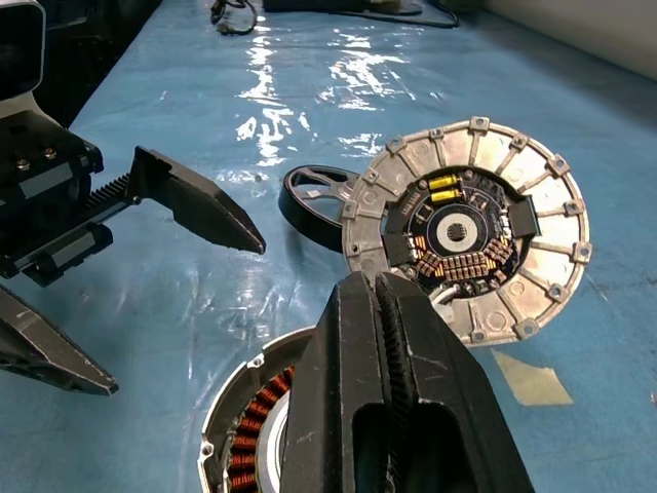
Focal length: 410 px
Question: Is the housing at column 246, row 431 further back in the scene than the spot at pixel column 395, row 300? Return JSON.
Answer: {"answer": true}

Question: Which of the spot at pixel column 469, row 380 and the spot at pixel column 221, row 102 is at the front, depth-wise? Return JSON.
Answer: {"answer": "spot at pixel column 469, row 380"}

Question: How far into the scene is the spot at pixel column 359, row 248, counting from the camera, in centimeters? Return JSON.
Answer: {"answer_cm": 16.6}

